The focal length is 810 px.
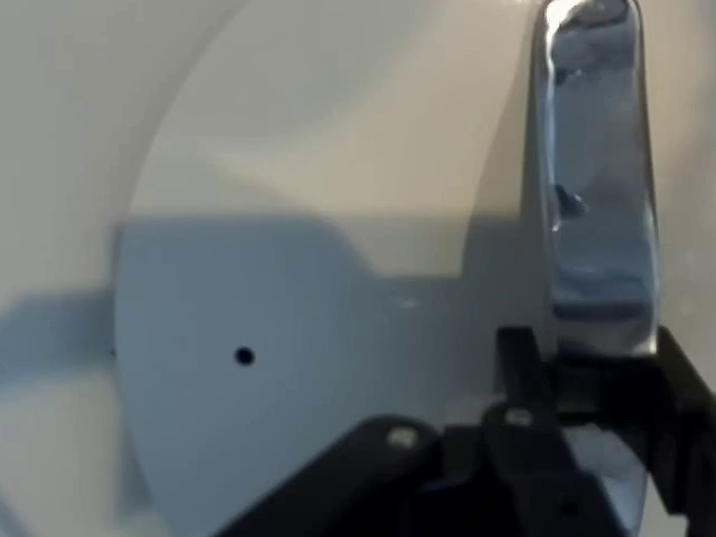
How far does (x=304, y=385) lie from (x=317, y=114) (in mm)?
59

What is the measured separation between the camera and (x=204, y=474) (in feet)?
0.610

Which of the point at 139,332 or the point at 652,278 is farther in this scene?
the point at 139,332

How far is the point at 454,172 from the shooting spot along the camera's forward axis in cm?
17.4

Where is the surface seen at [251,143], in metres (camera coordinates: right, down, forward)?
(-0.022, -0.026, 0.176)

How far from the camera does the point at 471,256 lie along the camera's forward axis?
6.94 inches

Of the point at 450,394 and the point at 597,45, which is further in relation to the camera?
the point at 450,394

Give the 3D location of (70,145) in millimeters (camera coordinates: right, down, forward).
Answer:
(-66, -28, 197)

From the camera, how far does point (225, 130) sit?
176 millimetres

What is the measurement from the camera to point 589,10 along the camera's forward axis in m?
0.156

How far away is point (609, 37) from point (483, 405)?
8.3 centimetres

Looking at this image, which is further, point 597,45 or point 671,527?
point 671,527

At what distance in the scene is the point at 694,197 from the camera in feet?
0.575

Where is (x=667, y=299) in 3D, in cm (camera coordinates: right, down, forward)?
(7.1, 0.7, 18.0)

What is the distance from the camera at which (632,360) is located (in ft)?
0.494

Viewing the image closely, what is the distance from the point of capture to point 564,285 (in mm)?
150

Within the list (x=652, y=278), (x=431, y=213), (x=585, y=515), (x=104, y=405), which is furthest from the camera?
(x=104, y=405)

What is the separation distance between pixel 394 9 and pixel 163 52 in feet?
0.182

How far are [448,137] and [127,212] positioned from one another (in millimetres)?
79

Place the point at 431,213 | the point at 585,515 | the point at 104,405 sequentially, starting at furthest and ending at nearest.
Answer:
the point at 104,405 > the point at 431,213 > the point at 585,515

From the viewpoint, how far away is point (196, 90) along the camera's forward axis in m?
0.175

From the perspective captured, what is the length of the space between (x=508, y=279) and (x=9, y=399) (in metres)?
0.129

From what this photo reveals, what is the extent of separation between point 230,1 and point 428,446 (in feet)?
0.381
